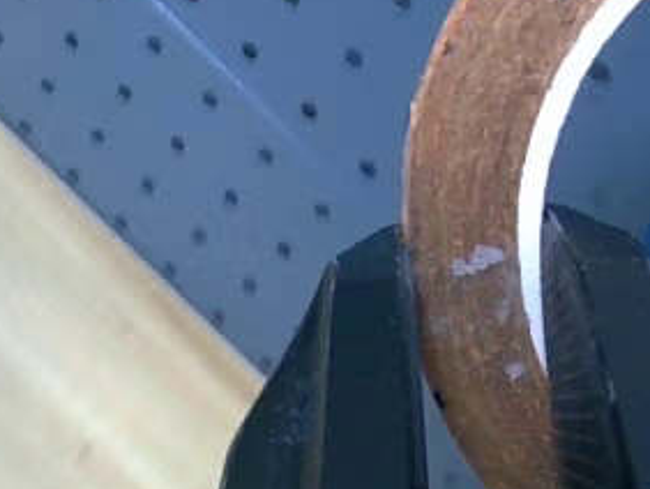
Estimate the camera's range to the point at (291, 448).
7.1 cm.
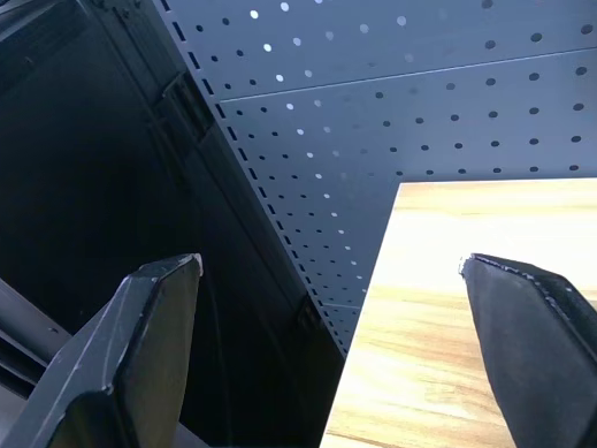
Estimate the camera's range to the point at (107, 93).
43.7 cm.
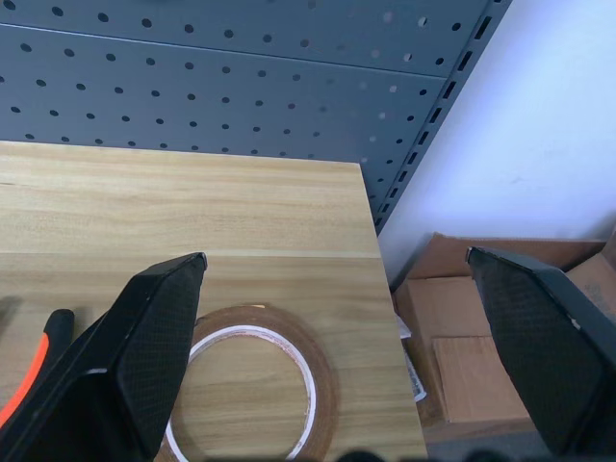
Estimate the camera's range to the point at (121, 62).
25.1 cm.
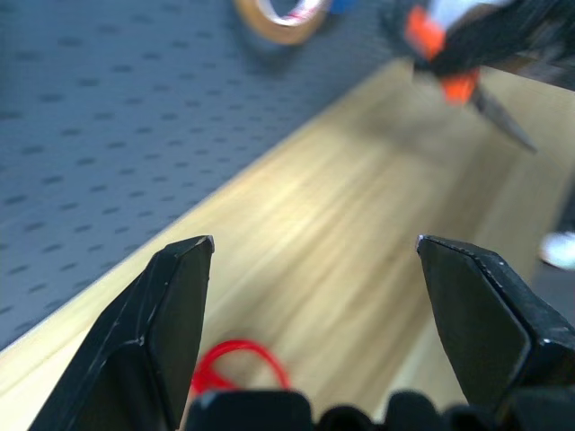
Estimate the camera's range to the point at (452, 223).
35.5 cm.
